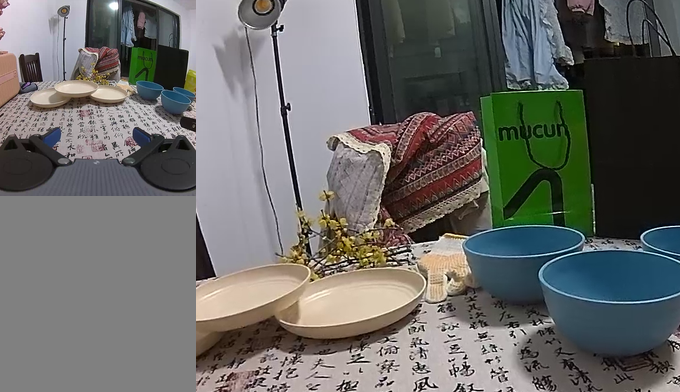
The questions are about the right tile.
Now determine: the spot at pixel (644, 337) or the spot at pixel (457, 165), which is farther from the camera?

The spot at pixel (457, 165), by depth.

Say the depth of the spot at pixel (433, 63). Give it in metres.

Around 2.29 metres.

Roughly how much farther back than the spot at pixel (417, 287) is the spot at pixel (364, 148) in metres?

The spot at pixel (364, 148) sits 0.78 metres further back.

